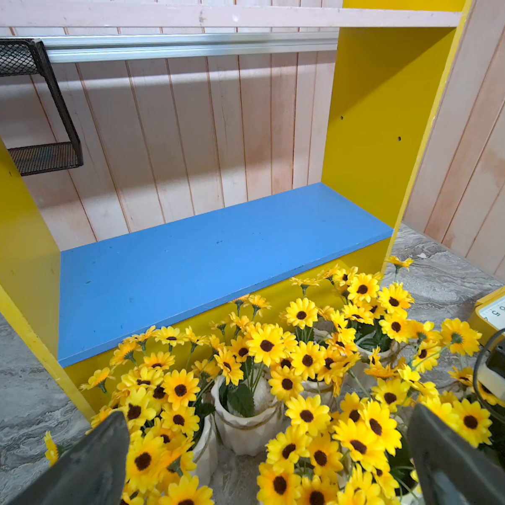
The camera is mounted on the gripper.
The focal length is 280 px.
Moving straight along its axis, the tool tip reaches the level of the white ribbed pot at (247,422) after 133 millimeters.
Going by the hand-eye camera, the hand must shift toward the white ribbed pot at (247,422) down.
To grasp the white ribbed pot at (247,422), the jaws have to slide left.
